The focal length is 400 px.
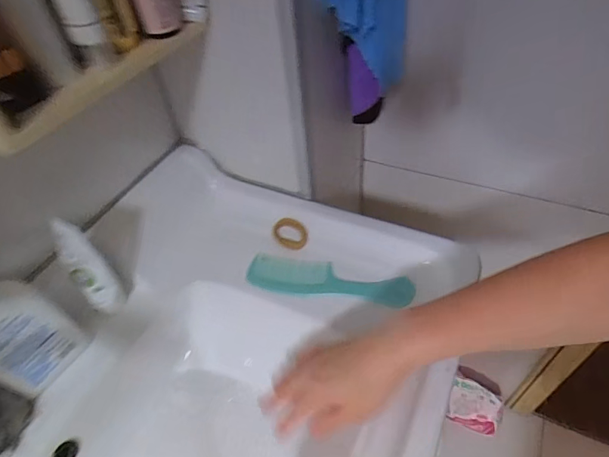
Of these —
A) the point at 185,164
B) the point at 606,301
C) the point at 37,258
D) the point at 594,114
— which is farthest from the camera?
the point at 594,114

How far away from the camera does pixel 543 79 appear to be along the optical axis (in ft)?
2.057

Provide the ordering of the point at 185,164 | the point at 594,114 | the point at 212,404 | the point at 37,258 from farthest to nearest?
1. the point at 594,114
2. the point at 185,164
3. the point at 212,404
4. the point at 37,258

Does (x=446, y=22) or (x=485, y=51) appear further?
(x=485, y=51)

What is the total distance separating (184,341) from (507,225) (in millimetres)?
592

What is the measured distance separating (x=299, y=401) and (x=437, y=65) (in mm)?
537

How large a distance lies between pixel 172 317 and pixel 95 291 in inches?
4.09

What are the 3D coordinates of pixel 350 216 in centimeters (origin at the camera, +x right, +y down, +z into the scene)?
(6.5, -1.7, 55.9)

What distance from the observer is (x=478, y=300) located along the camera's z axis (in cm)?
33.3

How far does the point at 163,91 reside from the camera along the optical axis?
55.0 centimetres

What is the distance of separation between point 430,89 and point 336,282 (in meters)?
0.378

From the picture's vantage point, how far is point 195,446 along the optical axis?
493 millimetres

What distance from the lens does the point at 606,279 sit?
0.980ft

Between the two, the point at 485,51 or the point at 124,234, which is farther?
the point at 485,51

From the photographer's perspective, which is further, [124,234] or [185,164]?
[185,164]

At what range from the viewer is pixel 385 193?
2.670 feet

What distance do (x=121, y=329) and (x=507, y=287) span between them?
459mm

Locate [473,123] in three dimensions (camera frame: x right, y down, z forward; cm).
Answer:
(29.9, -18.7, 70.1)

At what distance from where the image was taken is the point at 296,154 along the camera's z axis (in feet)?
1.901

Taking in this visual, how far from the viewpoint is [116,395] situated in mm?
504

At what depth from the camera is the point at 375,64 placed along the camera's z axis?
0.605 meters

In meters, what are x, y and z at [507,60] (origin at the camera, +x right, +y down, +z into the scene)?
(0.317, -0.261, 0.616)

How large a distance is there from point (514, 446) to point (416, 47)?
112.5 cm
